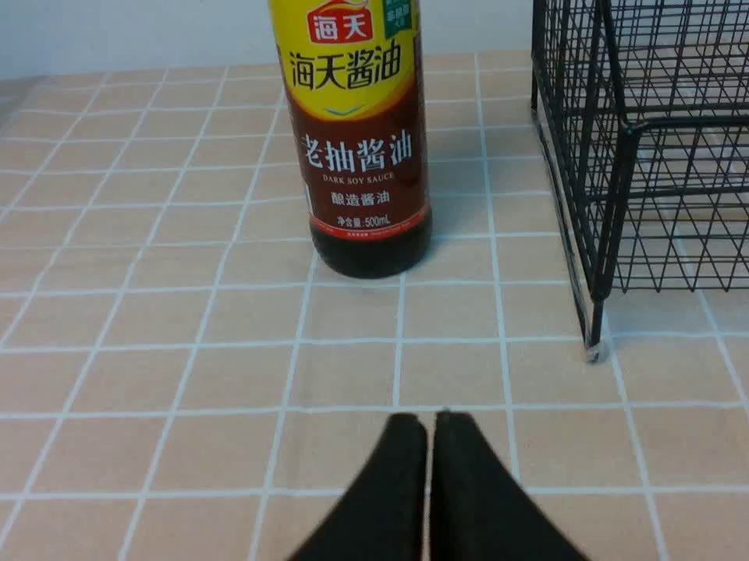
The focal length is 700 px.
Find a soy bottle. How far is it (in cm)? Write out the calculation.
Position in the image: (369, 141)
Edges: (295, 141), (425, 134)
Size in the image = sqrt((425 - 295)**2 + (141 - 134)**2) = 130 px
Physical size ~ 6.1 cm
Distance from the camera = focal length * physical size / size in the image = 700 * 6.1 / 130 = 32.8 cm
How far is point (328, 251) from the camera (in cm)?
36.4
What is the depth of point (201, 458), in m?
0.290
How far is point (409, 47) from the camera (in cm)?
29.8
